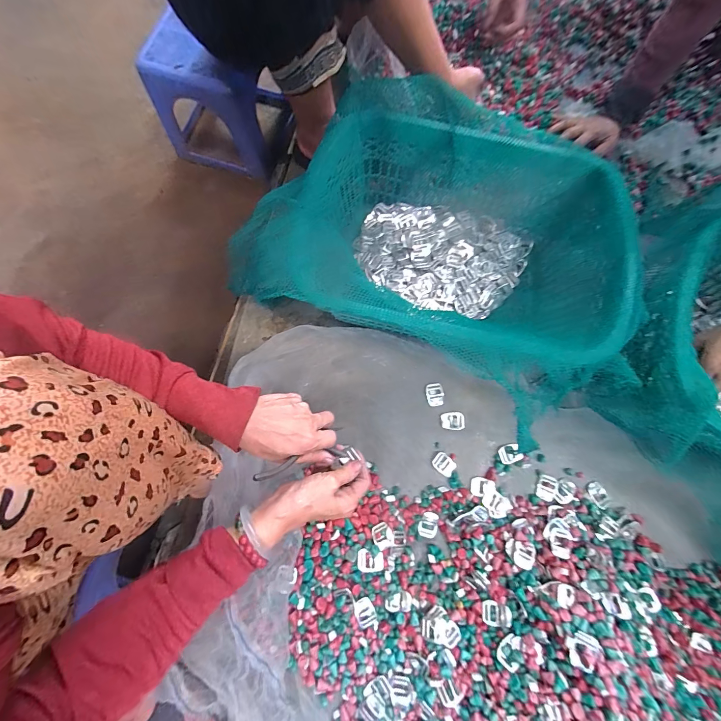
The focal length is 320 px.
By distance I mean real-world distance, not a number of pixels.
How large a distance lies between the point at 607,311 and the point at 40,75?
4.943ft

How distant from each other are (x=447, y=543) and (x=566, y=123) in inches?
32.72

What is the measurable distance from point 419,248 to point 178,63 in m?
0.588

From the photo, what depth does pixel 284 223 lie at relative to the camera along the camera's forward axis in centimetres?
41.9

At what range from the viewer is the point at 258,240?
42.7 centimetres

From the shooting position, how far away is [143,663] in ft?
0.875

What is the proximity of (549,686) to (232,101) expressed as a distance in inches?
43.26

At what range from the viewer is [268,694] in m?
0.433

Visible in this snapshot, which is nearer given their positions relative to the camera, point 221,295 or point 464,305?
point 464,305

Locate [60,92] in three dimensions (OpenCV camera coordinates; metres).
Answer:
(-0.828, -0.740, 0.874)

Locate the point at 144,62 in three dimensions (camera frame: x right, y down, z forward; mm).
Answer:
(-410, -568, 603)

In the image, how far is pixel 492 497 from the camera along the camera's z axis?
518 millimetres

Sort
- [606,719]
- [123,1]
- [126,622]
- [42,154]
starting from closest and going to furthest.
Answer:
[126,622] < [606,719] < [42,154] < [123,1]

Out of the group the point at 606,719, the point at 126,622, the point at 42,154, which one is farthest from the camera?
the point at 42,154

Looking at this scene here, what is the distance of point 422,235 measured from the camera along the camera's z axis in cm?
55.9

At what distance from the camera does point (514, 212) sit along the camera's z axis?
582 mm

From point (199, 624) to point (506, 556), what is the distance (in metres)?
0.431

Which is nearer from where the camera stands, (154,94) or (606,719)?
(606,719)

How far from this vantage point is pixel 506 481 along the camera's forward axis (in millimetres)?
528

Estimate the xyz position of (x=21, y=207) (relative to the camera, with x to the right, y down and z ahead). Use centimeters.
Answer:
(-83.3, -37.6, 77.9)

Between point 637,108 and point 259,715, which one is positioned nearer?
point 259,715

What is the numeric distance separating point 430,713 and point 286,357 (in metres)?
0.554

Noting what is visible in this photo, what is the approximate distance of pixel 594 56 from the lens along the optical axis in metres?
0.720
